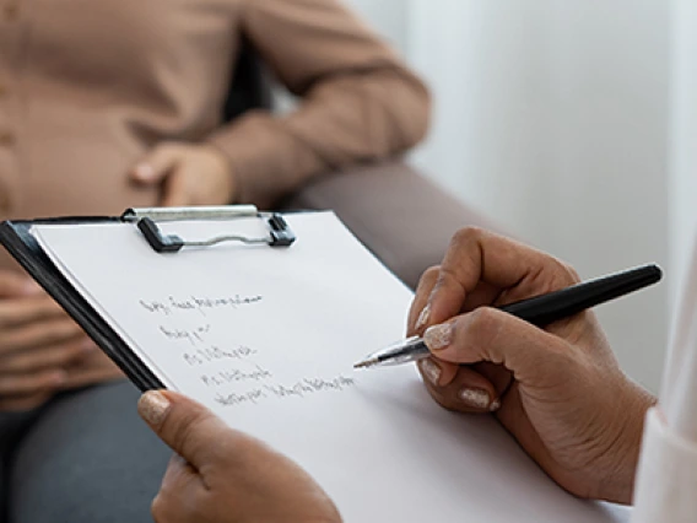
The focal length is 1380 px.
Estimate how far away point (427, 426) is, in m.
0.841
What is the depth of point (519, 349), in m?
0.804
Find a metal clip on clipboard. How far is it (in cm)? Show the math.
Pixel: (206, 214)
Edge pixels: (122, 219), (290, 228)
Apparent size = √((290 − 122)² + (228 − 219)²) = 168 px
True size ≈ 11.0 cm
Distance from the camera = focal length × true size ÷ apparent size = 1380 × 11.0 ÷ 168 = 90.4 cm
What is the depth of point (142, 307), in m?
0.819
